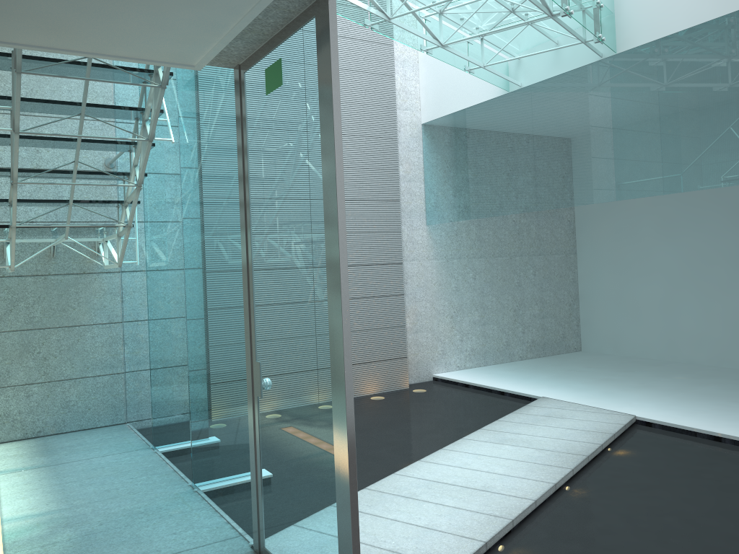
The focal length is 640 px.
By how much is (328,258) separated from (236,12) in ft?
2.75

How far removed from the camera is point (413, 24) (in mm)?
4393

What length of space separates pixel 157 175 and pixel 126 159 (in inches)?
38.4

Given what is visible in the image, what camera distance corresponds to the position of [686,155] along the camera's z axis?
4257 millimetres

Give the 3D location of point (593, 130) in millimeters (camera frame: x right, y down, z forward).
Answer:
(1714, -948, 4892)

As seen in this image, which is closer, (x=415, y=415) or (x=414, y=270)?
(x=415, y=415)

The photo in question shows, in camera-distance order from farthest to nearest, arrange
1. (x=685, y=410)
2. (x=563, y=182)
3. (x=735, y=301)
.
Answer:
(x=735, y=301) → (x=563, y=182) → (x=685, y=410)

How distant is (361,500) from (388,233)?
3.40 m

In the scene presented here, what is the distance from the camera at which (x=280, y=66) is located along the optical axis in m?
2.32

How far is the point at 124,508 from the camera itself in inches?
128

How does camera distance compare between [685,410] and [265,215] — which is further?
[685,410]

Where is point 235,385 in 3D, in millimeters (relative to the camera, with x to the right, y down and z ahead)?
(-598, 585, 2859)

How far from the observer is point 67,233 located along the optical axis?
4.07 m

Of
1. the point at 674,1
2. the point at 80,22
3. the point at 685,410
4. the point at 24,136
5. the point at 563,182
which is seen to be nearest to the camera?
the point at 80,22

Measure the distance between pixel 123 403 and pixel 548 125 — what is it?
13.5 ft

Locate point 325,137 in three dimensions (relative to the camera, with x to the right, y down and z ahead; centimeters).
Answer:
(-14, -37, 203)

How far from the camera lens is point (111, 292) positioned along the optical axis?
509 cm

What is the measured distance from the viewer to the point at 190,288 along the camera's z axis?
11.2 feet

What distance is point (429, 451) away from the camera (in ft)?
13.7

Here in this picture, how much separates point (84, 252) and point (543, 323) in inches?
200

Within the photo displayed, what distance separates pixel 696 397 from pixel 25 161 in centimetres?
554

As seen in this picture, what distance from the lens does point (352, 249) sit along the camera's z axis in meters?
6.06
